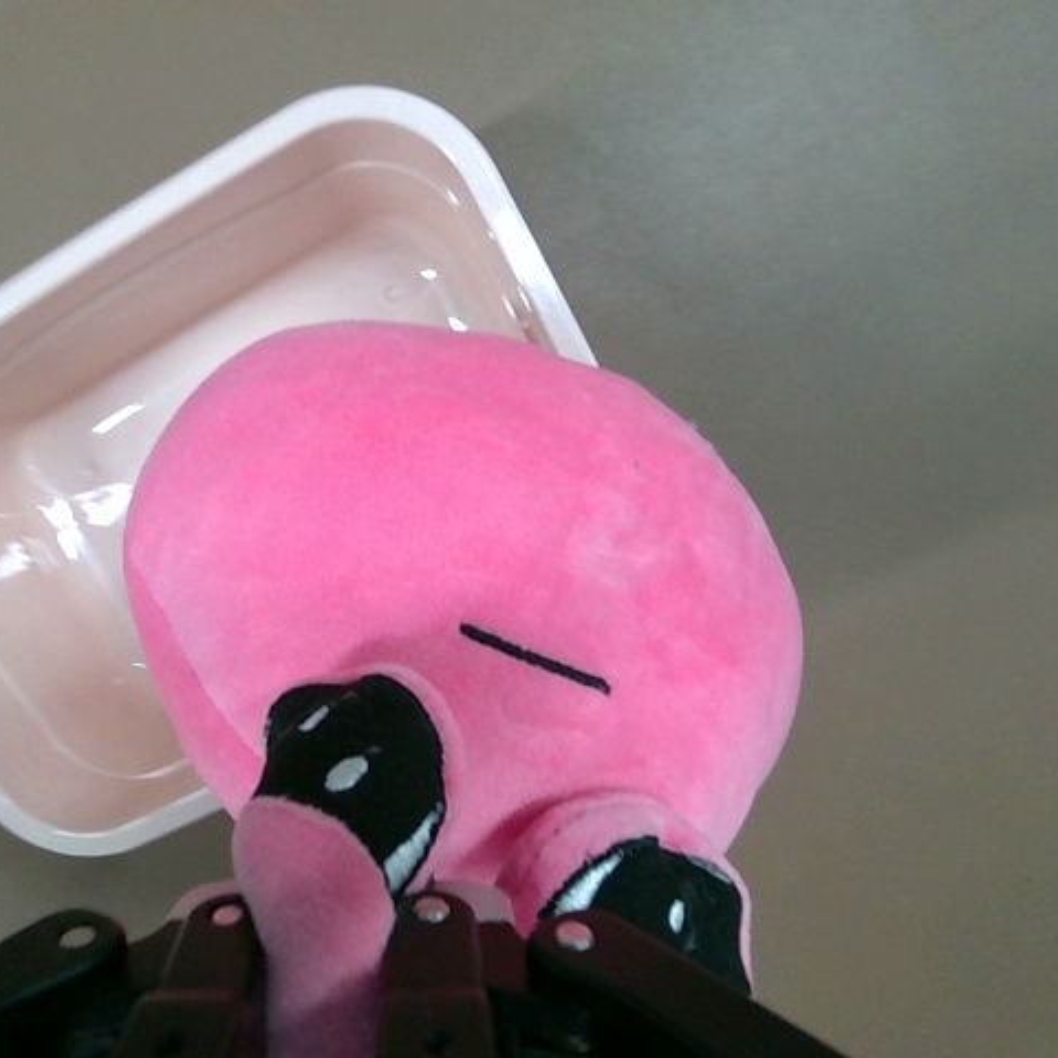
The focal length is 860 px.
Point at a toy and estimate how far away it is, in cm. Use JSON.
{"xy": [466, 607], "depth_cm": 16.8}
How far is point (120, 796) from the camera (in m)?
0.398
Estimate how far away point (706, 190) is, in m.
0.446
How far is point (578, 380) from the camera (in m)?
0.191
